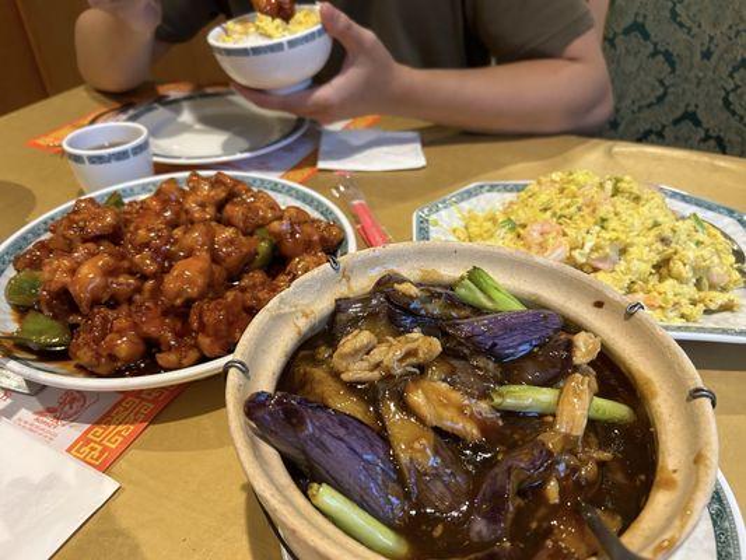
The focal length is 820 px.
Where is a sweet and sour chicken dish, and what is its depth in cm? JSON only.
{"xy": [163, 273], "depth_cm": 61.6}
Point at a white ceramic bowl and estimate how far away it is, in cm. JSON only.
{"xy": [273, 59], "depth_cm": 78.9}
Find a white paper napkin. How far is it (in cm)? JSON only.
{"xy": [370, 150], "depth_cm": 86.5}
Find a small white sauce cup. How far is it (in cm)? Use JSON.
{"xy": [108, 154], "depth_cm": 76.1}
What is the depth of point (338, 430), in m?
0.437
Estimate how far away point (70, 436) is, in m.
0.571
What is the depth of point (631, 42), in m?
1.035
